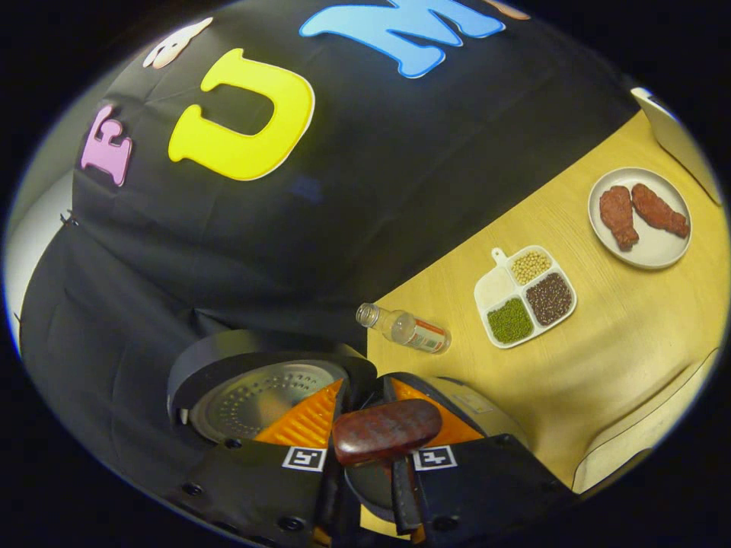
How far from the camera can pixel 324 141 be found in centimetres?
39.2

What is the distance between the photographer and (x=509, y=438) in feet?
0.198

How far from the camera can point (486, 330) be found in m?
0.362

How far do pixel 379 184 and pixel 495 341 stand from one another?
15.36 inches

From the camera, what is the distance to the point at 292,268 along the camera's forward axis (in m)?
0.617

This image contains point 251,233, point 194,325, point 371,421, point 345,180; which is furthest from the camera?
point 194,325

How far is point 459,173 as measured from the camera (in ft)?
1.399

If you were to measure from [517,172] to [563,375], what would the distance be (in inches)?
17.43

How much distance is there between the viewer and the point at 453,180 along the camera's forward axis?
440mm

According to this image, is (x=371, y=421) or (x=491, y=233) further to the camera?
(x=491, y=233)

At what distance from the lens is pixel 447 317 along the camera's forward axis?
1.546ft

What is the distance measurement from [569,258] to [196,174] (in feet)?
2.495

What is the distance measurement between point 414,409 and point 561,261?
38.8 centimetres

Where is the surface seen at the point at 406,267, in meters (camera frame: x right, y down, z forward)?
(0.106, -0.019, 0.616)

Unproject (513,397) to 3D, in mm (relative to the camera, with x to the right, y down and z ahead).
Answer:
(221, 208, 271)

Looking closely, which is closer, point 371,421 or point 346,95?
point 371,421

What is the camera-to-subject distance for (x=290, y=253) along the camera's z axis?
58.4 centimetres
